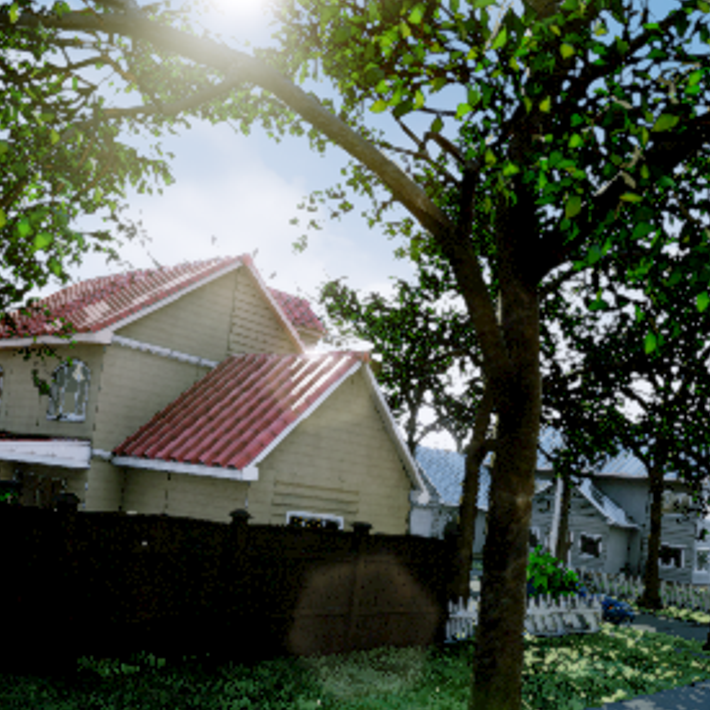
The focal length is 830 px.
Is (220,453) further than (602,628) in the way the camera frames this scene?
No

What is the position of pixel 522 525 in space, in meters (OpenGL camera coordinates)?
(1.45, -1.51, -7.08)

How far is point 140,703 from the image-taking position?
1007cm

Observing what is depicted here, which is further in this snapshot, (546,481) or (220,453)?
(546,481)

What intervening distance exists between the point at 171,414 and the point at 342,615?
359 inches

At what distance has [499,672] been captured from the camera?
266 inches

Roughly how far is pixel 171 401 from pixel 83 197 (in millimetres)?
18191

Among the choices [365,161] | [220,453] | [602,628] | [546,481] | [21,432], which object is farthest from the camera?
[546,481]

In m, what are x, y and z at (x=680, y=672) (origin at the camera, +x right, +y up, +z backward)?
(7.47, -7.34, -18.22)

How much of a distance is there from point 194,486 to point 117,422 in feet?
11.1

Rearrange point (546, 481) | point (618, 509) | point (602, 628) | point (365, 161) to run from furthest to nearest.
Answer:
point (546, 481) → point (618, 509) → point (602, 628) → point (365, 161)

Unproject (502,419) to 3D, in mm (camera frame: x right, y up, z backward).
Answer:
(1293, -608, -7334)

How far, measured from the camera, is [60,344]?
22.5 meters

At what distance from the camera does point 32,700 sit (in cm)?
919

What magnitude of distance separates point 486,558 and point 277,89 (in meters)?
4.24

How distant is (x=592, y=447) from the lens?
2214cm

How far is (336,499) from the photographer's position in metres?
20.6

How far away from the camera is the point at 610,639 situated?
2194cm

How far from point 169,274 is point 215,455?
26.4 ft

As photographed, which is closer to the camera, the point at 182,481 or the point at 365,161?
the point at 365,161

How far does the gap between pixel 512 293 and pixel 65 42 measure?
55.1ft

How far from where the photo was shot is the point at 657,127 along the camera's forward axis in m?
3.74

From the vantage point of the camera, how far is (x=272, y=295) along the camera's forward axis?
25843 mm
